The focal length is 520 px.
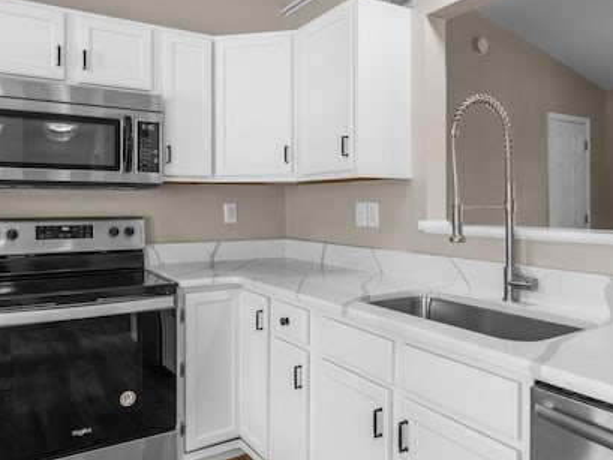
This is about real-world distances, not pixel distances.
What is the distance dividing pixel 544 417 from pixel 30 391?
1752 mm

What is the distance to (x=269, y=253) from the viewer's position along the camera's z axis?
3.28m

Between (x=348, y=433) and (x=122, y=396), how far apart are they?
3.17 ft

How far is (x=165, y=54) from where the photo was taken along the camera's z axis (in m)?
2.58

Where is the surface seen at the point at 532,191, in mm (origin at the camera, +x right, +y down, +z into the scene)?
(2005, -350, 4635)

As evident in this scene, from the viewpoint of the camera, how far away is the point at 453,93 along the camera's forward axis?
3957 millimetres

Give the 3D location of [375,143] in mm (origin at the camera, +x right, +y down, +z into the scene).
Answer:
(301, -383, 2274)

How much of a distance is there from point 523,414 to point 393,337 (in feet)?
1.46

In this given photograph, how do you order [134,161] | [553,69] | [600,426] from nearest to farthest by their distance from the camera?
1. [600,426]
2. [134,161]
3. [553,69]

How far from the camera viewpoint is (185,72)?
2.65 m

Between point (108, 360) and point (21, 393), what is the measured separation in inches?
12.6

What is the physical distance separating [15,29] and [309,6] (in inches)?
63.0

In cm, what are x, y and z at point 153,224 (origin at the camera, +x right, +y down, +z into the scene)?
(-85, -4, 288)

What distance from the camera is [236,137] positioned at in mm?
2746

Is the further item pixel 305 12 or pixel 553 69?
pixel 553 69

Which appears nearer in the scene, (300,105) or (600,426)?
(600,426)

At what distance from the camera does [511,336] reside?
1.79m

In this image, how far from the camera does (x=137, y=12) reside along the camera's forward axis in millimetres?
2828

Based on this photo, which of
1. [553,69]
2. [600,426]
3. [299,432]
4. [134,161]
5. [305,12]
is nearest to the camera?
[600,426]

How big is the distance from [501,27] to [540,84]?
73 cm

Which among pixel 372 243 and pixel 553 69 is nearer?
pixel 372 243

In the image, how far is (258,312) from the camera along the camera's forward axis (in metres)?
2.33

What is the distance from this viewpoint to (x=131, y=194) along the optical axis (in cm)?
280
